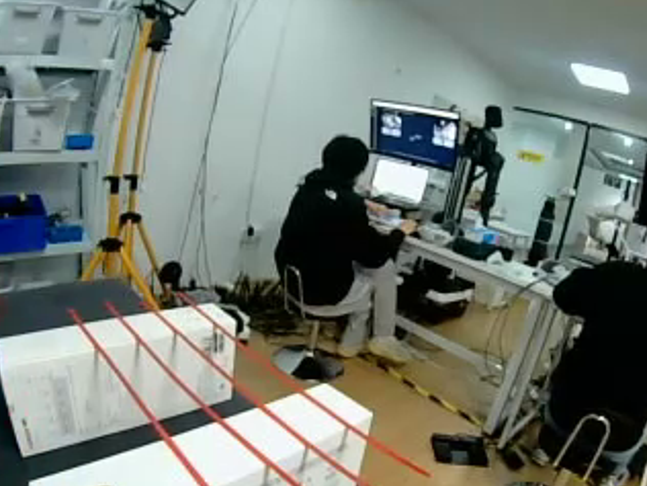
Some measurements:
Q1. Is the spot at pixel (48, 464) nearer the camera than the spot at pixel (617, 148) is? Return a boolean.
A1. True

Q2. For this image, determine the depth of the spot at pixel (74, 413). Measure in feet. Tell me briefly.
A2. The spot at pixel (74, 413) sits about 1.2 feet away.

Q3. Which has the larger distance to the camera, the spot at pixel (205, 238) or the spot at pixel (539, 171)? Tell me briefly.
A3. The farther one is the spot at pixel (539, 171).

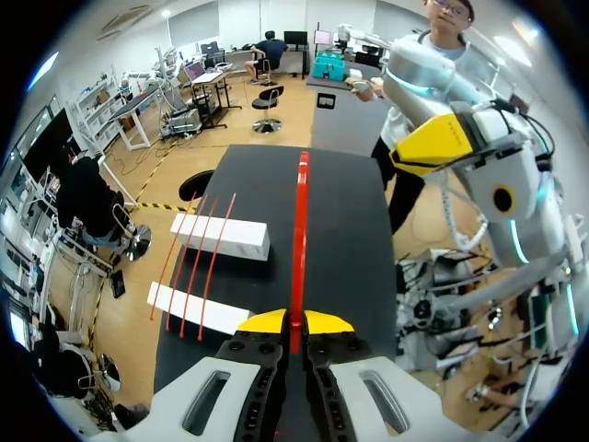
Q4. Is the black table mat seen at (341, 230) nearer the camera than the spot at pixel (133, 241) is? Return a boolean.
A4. True

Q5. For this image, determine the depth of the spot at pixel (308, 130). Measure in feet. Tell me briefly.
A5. The spot at pixel (308, 130) sits about 7.3 feet away.

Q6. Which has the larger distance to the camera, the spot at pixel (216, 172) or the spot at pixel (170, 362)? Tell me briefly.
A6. The farther one is the spot at pixel (216, 172).

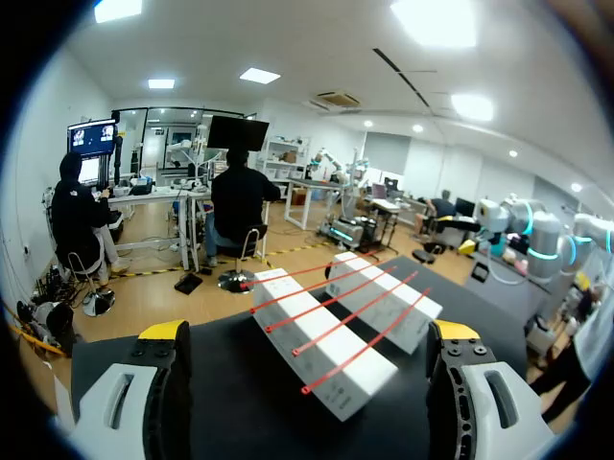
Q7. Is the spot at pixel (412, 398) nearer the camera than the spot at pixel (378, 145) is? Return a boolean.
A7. True

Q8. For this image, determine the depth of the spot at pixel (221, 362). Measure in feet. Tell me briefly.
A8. The spot at pixel (221, 362) sits about 0.9 feet away.

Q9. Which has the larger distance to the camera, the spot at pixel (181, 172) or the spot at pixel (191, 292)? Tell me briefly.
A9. The farther one is the spot at pixel (181, 172).

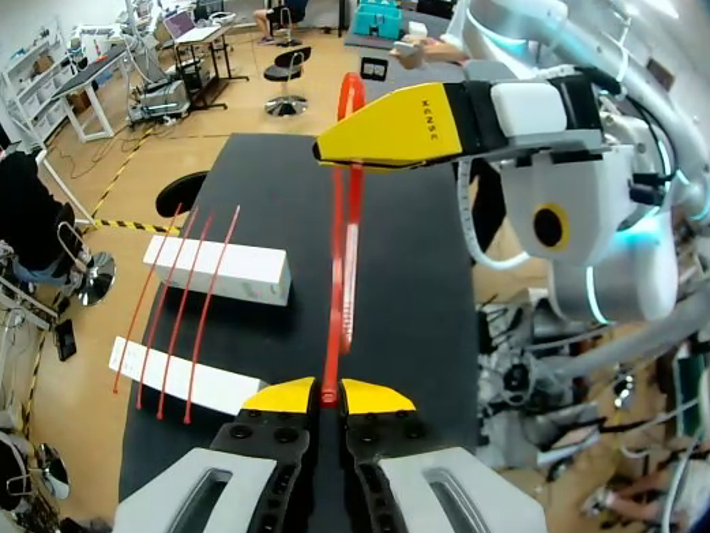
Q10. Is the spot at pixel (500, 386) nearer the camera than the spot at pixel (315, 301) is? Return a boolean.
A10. False

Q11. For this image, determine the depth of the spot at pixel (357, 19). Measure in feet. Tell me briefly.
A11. The spot at pixel (357, 19) sits about 4.3 feet away.

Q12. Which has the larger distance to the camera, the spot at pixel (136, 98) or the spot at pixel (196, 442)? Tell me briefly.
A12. The farther one is the spot at pixel (136, 98).

